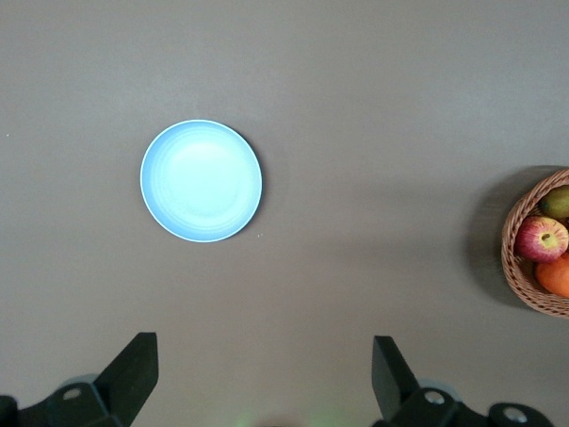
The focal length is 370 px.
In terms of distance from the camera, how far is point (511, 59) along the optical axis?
0.561 meters

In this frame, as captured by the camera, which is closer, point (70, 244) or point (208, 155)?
point (208, 155)

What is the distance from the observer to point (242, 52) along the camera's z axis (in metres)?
0.576

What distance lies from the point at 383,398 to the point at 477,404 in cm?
69.8

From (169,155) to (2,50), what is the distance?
31.0cm

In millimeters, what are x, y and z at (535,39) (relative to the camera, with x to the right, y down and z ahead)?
(384, -267, 554)

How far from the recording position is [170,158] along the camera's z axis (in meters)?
0.608

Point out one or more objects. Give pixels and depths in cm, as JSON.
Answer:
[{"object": "blue plate", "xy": [202, 182], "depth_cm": 61.3}, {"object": "apple", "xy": [540, 238], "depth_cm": 54.0}]

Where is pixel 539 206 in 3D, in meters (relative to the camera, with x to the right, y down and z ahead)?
(0.402, -0.010, 0.567)

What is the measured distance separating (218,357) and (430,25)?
2.192ft

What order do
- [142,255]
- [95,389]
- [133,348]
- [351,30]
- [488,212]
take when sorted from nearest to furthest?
[95,389] → [133,348] → [351,30] → [488,212] → [142,255]

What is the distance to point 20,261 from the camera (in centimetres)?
66.0

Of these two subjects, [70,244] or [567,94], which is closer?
[567,94]

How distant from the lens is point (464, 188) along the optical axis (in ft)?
1.970

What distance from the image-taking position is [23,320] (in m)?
0.683

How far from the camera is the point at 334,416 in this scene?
0.692 metres

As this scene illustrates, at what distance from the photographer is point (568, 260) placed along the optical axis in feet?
1.789

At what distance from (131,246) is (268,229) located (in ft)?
0.803
